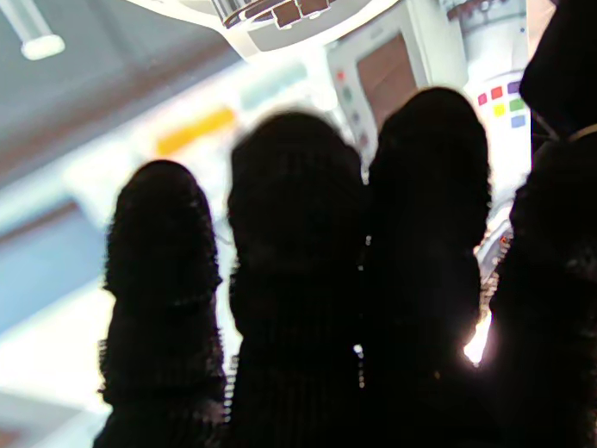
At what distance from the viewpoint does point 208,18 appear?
0.627 meters

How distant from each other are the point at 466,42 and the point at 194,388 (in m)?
1.199

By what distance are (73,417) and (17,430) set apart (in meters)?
0.054

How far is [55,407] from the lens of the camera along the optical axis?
0.601m

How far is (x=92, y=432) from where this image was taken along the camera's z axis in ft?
2.071

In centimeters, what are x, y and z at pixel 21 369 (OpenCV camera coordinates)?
(-29.4, 15.7, 57.4)

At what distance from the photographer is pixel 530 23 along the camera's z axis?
1129mm

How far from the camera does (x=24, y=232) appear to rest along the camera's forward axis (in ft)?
1.811

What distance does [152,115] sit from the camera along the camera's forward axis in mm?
604

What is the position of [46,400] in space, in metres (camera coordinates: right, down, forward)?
(-0.278, 0.199, 0.595)

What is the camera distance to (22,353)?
1.879 feet

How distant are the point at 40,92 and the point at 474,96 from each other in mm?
999

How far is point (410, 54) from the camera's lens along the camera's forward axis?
945 mm

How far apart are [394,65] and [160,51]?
1.583 feet

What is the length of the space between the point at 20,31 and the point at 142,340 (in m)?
0.515

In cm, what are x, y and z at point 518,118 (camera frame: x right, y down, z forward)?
(62.8, -30.3, 125.3)

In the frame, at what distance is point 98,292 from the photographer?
1.988 ft

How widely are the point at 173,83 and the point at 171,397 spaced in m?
0.558
